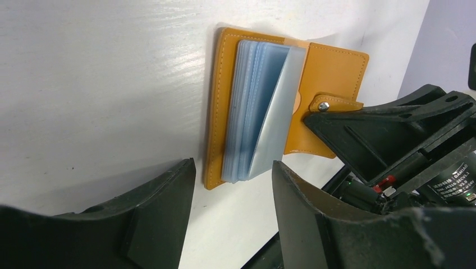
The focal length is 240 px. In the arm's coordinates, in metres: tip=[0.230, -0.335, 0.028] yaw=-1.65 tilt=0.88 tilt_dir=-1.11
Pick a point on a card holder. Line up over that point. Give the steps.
Card holder: at (258, 131)
Spot straight below the gripper: (215, 154)
Error right in the picture: about 0.025 m
Error up in the picture: about 0.013 m
Picture right, in the arm's axes = (cos(yaw), sin(yaw)) = (cos(-1.65), sin(-1.65)) = (-0.079, -0.997)
Picture up, in the arm's axes = (-sin(yaw), cos(yaw)) = (0.997, -0.079)
Move = error right * picture right + error up * picture up = 0.025 * (-0.079, -0.997) + 0.013 * (0.997, -0.079) = (0.011, -0.026) m
Goal = tip + move = (0.230, -0.335) + (0.011, -0.026) = (0.241, -0.361) m
Length of the move = sqrt(0.011^2 + (-0.026)^2) = 0.028 m
Already lined up (within 0.02 m)? 0.028 >= 0.02, so no
